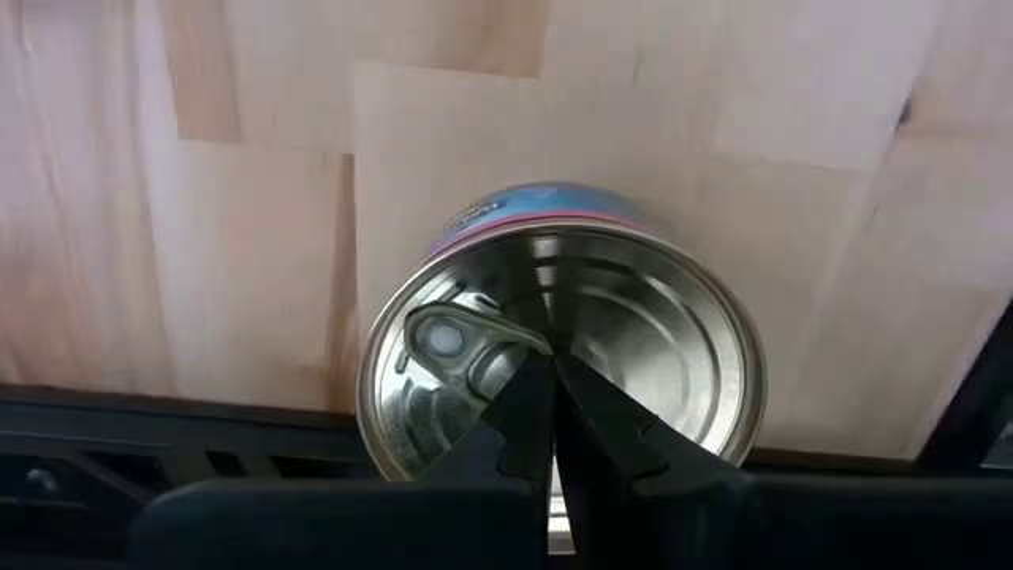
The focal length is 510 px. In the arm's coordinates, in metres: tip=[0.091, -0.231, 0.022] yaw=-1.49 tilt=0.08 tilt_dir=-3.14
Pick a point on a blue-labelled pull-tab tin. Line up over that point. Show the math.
Blue-labelled pull-tab tin: pixel (665, 364)
Going straight down, the gripper lands at: (550, 322)
Error right in the image ≈ 0.022 m
Error up in the image ≈ 0.006 m (measured parallel to the ground, though from here the point appears below the landing spot)
Image right, in the arm's axes = (cos(yaw), sin(yaw)) = (cos(-1.49), sin(-1.49)) = (0.081, -0.997)
Image up, in the arm's axes = (-sin(yaw), cos(yaw)) = (0.997, 0.081)
Move = error right × image right + error up × image up = 0.022 × (0.081, -0.997) + 0.006 × (0.997, 0.081) = (0.008, -0.021) m
Target = tip + move = (0.091, -0.231) + (0.008, -0.021) = (0.099, -0.252) m
Distance to move = √(0.008² + (-0.021)²) = 0.022 m
Lined up already (within 0.02 m)? 0.022 ≥ 0.02, so no
